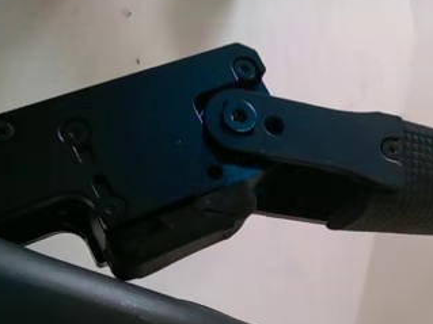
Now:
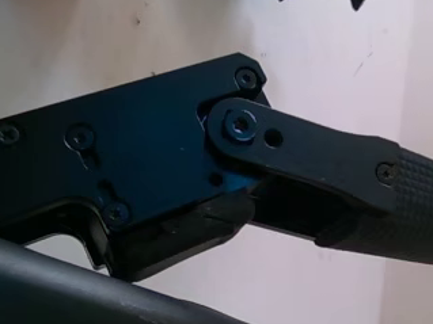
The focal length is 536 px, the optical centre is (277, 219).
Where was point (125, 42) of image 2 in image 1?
[114, 28]
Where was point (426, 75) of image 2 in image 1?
[426, 123]
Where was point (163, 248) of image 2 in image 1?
on the gripper
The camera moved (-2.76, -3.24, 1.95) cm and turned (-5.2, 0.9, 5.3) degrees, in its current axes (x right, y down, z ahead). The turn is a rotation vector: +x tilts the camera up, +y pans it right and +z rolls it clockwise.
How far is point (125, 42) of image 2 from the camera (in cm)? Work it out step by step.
In image 1: (114, 28)
Lens distortion: small
Corrected for the turn = (114, 28) rotated by (5.2, -0.9, -5.3) degrees = (79, -13)
Shift in y = -13 - 42 = -55 px
Pixels from centre = -13 - 219 = -232 px
Depth = (focal length * move down - pixels from centre * move ahead) / shift = (536 * (-3.24) - (-232) * 1.95) / (-55) = (-1736.64 - (-452.4)) / (-55) = -1284.24 / (-55) = 23.3 cm
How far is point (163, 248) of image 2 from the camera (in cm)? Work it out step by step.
In image 1: it moves with the camera, so can't triangulate
Depth by eye: about 8.8 cm
